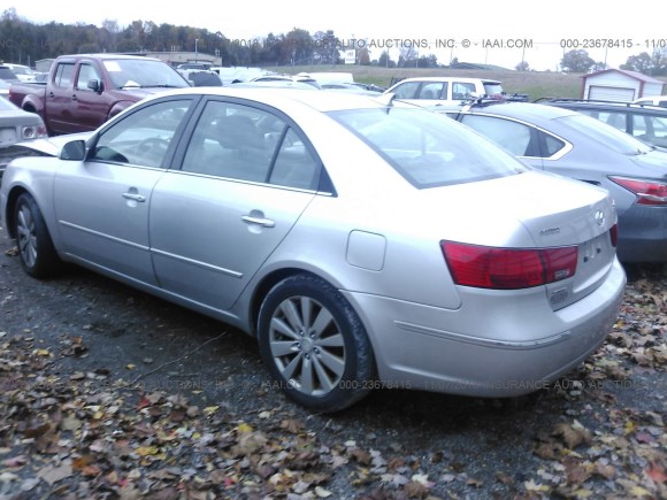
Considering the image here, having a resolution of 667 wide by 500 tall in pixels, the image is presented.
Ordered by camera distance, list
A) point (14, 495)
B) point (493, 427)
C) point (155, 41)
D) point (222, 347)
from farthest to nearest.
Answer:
1. point (155, 41)
2. point (222, 347)
3. point (493, 427)
4. point (14, 495)

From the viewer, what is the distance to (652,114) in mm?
7774

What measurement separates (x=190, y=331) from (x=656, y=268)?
13.8 ft

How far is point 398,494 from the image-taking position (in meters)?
2.91

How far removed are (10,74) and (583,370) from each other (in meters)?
23.2

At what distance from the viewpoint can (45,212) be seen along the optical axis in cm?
519

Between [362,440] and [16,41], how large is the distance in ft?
163

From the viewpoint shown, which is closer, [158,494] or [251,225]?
[158,494]

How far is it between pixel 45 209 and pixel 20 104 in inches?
357

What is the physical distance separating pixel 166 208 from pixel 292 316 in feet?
3.91

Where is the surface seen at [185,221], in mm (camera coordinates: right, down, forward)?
(-886, -172, 3980)

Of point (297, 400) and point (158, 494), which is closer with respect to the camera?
point (158, 494)

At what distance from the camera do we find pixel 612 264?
3719 mm

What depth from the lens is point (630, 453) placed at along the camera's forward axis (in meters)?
3.20

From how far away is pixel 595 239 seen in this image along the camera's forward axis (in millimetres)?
3403

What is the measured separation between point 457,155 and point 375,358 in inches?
51.6

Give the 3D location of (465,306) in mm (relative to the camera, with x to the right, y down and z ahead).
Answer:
(574, 246, 2901)

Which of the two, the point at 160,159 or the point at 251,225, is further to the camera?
the point at 160,159

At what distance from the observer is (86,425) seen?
3.40 m

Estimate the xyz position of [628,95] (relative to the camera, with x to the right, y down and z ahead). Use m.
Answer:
(10.47, -5.47, 23.59)

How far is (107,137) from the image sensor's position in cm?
483

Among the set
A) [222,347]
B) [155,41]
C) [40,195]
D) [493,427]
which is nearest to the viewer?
[493,427]

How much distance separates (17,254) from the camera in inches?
242
